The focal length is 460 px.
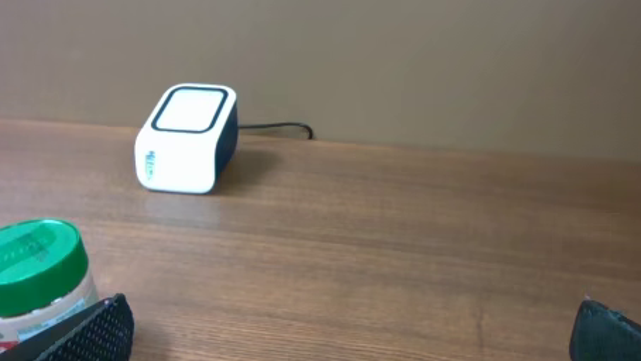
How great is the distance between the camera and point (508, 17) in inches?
20.68

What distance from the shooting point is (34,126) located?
2.239 feet

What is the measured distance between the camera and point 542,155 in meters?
0.599

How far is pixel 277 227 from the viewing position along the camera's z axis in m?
0.456

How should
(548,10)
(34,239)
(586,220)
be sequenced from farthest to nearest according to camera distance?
(548,10)
(586,220)
(34,239)

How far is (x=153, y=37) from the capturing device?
24.14 inches

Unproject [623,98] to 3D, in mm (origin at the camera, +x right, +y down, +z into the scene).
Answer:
(384, -104, 547)

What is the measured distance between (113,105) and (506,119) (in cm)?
55.0

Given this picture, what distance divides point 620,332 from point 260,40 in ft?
1.869

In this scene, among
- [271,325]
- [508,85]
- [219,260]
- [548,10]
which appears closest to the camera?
[271,325]

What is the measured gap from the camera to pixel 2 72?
67.7cm

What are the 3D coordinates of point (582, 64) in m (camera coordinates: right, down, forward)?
(0.325, -0.144, 0.537)

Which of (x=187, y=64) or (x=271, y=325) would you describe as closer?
(x=271, y=325)

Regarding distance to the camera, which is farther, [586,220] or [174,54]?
[174,54]

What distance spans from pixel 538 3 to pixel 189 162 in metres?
0.439

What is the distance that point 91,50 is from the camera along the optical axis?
0.637m

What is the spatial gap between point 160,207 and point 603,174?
0.528 meters

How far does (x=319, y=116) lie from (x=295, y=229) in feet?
0.735

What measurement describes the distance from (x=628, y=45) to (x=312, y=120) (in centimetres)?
40.8

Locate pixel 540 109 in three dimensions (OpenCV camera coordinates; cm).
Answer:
(28.6, -9.2, 57.2)

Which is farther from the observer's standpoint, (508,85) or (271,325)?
(508,85)

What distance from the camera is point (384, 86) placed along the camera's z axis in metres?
0.594

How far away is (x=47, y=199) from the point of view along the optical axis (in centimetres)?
50.4
